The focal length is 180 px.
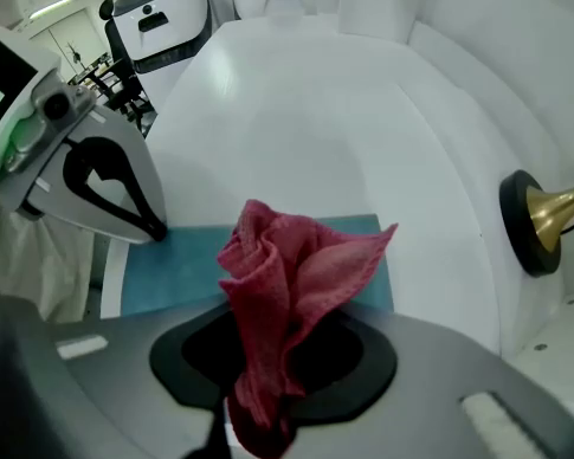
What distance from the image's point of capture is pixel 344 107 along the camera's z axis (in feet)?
0.627

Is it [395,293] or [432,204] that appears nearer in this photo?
[395,293]

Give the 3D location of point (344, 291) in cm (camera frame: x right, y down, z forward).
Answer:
(2.6, 2.8, 7.7)

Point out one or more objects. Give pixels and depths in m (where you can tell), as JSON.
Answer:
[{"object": "notebook", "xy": [174, 266], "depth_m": 0.129}, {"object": "red cloth", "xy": [292, 284]}]

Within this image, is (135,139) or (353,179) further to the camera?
(353,179)

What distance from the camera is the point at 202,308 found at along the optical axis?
7.9 cm

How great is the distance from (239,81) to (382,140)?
23.0cm

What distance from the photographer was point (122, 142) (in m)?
0.090

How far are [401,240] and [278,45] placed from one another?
43.6 centimetres

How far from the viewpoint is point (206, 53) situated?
0.265 m

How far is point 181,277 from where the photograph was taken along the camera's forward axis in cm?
12.6

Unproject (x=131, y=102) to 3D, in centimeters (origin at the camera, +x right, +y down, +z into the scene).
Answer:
(-144.9, -113.7, 106.3)

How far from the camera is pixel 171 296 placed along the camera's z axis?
4.77 inches

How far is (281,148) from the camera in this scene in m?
0.171

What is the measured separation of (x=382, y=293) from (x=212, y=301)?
11.2 cm

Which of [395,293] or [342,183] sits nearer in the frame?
[395,293]

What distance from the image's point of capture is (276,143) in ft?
0.567

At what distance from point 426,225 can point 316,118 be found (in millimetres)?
164
